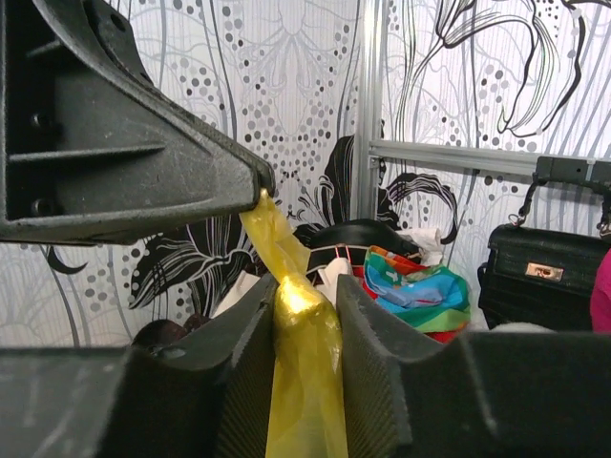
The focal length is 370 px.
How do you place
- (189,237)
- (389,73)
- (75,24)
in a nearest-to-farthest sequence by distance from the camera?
(75,24)
(189,237)
(389,73)

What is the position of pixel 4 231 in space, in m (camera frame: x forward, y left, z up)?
(0.114, 0.094, 0.001)

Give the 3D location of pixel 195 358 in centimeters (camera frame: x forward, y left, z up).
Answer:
(6.9, 2.1, -2.3)

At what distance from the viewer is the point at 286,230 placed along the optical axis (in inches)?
5.24

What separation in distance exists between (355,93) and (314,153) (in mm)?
157

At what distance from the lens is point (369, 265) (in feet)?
2.063

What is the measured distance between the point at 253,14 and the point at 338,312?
0.655 m

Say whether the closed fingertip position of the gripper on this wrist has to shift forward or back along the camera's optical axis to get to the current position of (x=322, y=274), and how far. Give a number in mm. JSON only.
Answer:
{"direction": "forward", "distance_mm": 500}

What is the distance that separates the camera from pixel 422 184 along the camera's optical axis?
733 millimetres

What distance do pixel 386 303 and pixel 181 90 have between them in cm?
48.1

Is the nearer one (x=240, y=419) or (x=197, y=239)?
(x=240, y=419)

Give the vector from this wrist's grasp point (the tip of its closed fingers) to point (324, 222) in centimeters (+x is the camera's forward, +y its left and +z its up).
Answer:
(70.3, -3.9, 4.5)

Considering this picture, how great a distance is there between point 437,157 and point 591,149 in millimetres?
234

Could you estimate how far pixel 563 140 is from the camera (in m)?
0.513

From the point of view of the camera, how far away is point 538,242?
504mm

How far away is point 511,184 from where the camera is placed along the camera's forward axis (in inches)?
23.07

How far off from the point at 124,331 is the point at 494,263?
2.074ft

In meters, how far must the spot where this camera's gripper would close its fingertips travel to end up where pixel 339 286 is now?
0.026

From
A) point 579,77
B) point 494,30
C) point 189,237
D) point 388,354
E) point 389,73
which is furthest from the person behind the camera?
point 389,73

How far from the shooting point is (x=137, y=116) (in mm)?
119

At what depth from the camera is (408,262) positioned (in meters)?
0.697

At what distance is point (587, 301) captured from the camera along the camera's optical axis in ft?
1.469

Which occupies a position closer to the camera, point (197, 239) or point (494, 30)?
point (494, 30)

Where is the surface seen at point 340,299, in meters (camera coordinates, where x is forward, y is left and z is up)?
(0.123, -0.011, -0.021)

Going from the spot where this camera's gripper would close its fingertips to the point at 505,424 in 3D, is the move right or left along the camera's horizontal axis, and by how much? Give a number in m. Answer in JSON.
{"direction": "right", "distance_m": 0.016}

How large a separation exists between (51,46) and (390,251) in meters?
0.626
